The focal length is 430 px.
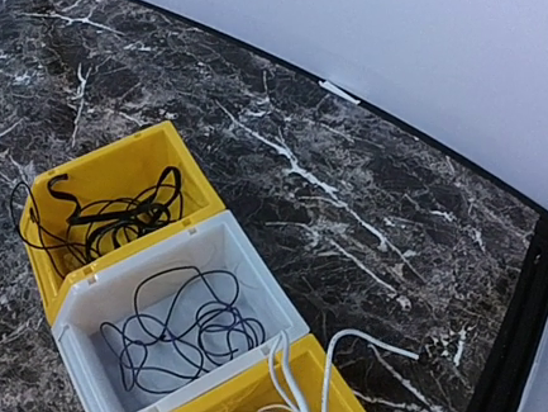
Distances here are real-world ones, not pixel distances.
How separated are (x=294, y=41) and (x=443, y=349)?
0.45m

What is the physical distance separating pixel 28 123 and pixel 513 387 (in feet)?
2.15

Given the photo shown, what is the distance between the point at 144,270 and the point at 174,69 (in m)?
0.34

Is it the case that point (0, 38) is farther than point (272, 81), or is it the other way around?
point (0, 38)

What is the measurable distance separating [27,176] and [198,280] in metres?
0.25

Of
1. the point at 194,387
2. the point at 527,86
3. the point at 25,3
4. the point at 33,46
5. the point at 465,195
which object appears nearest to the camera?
the point at 194,387

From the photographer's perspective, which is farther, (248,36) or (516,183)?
(248,36)

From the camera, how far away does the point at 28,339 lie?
13.76 inches

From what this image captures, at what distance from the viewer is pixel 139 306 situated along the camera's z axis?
0.36 m

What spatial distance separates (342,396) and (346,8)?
0.45 metres

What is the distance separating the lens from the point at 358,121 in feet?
1.77

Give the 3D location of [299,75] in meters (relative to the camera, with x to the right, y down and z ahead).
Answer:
(0.033, -0.180, 0.581)

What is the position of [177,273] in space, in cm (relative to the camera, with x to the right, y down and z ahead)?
(-8.2, 5.6, 36.0)

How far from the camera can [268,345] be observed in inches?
11.43

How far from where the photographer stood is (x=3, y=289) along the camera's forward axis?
37.4 centimetres

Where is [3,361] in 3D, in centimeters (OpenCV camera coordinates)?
(-25.6, 13.8, 33.3)

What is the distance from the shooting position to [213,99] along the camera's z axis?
0.54 m

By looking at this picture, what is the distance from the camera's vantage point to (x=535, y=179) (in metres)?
0.49

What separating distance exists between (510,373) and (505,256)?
13.2 centimetres

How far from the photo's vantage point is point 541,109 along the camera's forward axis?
16.85 inches

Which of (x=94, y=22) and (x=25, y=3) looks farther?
(x=25, y=3)

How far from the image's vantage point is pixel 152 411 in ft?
0.84

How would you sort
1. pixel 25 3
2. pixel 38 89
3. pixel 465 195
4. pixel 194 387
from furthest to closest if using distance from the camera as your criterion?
pixel 25 3, pixel 38 89, pixel 465 195, pixel 194 387
